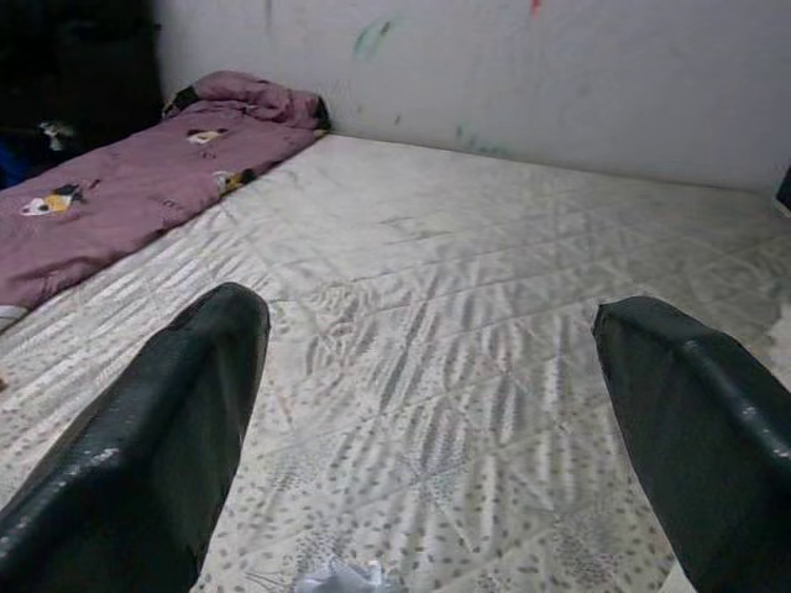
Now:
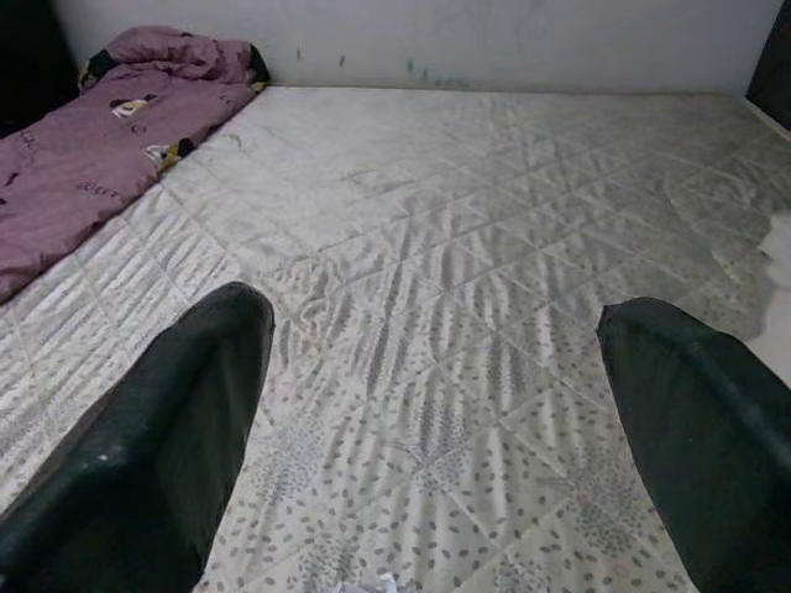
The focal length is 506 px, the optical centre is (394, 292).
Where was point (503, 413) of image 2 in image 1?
[502, 445]
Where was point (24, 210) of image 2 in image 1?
[101, 211]
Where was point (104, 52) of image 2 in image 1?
[190, 88]
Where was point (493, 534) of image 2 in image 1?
[477, 549]
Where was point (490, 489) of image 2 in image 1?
[479, 509]
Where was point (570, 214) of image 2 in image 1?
[591, 280]
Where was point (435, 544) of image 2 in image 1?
[422, 548]
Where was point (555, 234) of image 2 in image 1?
[574, 296]
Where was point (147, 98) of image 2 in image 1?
[220, 131]
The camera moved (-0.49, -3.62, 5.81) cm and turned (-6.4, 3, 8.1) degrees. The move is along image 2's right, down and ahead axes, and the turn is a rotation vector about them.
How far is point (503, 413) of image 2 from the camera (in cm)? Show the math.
Same point in image 1: (502, 445)
Lens distortion: small
With the camera's turn undone = (502, 445) rotated by (6.4, -3, -8.1) degrees = (488, 370)
Disparity in y = 370 − 413 = -43 px
Pixels from centre = 370 − 292 = 78 px
Depth = (focal length × move down − pixels from centre × move ahead) / disparity = (506 × (-3.62) − 78 × 5.81) / (-43) = (-1831.72 − 453.18) / (-43) = -2284.9 / (-43) = 53.1 cm
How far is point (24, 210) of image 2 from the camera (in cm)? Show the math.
Same point in image 1: (101, 211)
Lens distortion: small
With the camera's turn undone = (101, 211) rotated by (6.4, -3, -8.1) degrees = (45, 195)
Disparity in x = 45 − 24 = 21 px
Pixels from centre = 45 − 394 = -349 px
Depth = (focal length × move right − pixels from centre × move ahead) / disparity = (506 × (-0.49) − (-349) × 5.81) / 21 = (-247.94 − (-2027.69)) / 21 = 1779.75 / 21 = 84.8 cm
